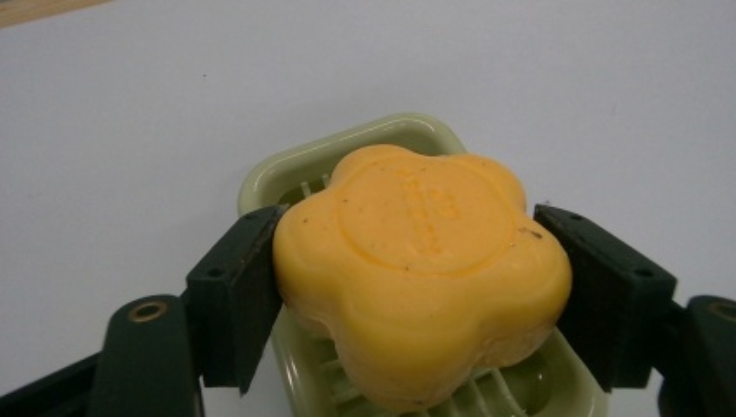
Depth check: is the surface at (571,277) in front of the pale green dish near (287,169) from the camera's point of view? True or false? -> true
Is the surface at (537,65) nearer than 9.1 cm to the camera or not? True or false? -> false
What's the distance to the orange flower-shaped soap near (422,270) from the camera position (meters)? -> 0.066 m
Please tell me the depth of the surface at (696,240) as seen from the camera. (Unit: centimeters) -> 15.4 cm
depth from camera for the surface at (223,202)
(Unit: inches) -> 6.7 in
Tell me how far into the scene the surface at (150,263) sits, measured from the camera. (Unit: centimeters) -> 15.8 cm
